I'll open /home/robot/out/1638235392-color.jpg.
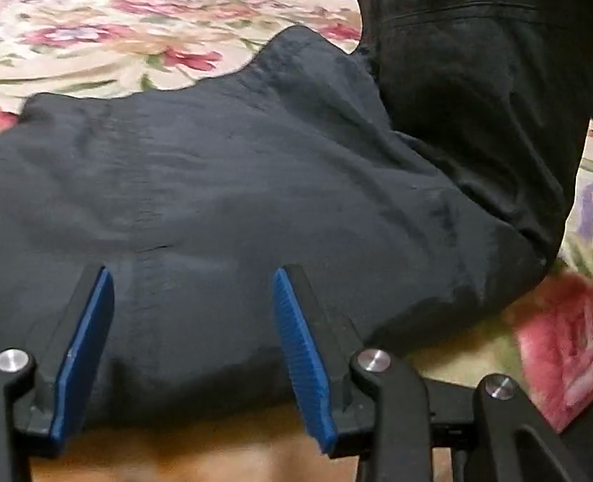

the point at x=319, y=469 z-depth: 6.2 inches
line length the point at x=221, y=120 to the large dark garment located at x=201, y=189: 3.3 inches
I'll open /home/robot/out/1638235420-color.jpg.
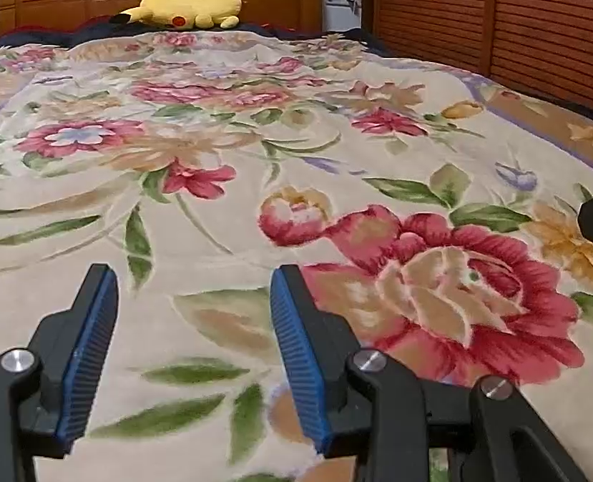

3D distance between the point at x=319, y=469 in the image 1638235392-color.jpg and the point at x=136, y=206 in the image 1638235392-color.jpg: 5.4 inches
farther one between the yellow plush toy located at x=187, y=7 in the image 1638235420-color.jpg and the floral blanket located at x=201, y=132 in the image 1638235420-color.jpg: the yellow plush toy
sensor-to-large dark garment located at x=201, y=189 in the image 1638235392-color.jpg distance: 7.9 inches
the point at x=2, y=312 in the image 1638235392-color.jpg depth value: 5.1 inches
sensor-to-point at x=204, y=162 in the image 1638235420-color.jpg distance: 22.6 inches
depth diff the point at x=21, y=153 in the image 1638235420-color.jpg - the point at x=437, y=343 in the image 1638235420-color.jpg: 9.3 inches
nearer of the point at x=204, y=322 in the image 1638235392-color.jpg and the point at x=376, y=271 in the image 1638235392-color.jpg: the point at x=204, y=322 in the image 1638235392-color.jpg
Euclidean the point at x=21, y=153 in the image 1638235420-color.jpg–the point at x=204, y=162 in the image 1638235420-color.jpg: 11.2 inches
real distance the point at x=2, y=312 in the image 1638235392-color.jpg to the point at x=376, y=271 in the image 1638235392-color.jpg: 5.8 inches
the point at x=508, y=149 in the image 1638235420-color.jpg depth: 26.3 inches
